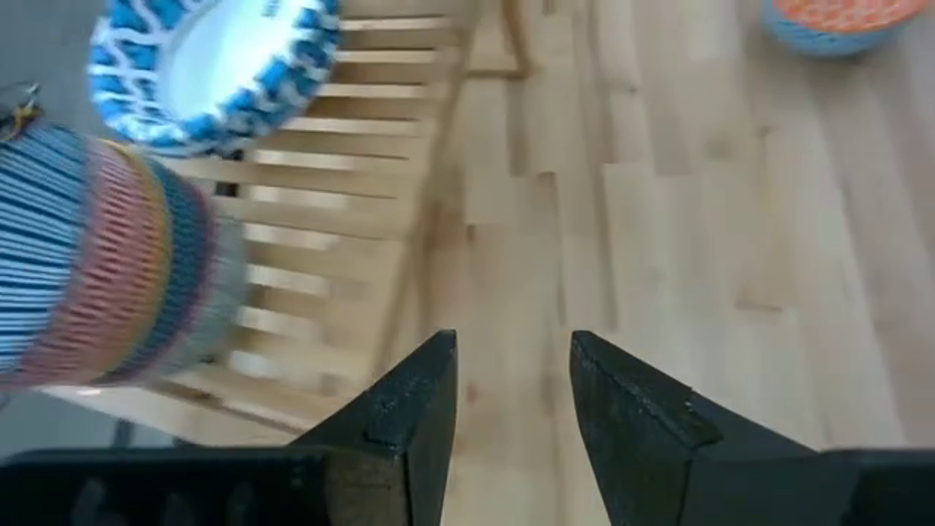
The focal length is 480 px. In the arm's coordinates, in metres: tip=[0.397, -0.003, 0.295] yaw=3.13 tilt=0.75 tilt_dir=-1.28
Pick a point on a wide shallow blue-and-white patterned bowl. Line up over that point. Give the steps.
Wide shallow blue-and-white patterned bowl: at (209, 67)
Where the gripper would land: (586, 416)
Offset right in the image ≈ -0.228 m
Offset up in the image ≈ 0.226 m
Image right, in the arm's axes = (cos(yaw), sin(yaw)) = (cos(3.13), sin(3.13)) = (-1.000, 0.012)
Image up, in the arm's axes = (-sin(yaw), cos(yaw)) = (-0.012, -1.000)
Move = offset right * image right + offset up * image up = -0.228 * (-1.000, 0.012) + 0.226 * (-0.012, -1.000) = (0.225, -0.229) m
New position = tip + move = (0.397, -0.003) + (0.225, -0.229) = (0.622, -0.232) m
Length of the move = sqrt(0.225^2 + (-0.229)^2) = 0.321 m
Lined up before moving (within 0.02 m)? 0.321 >= 0.02, so no
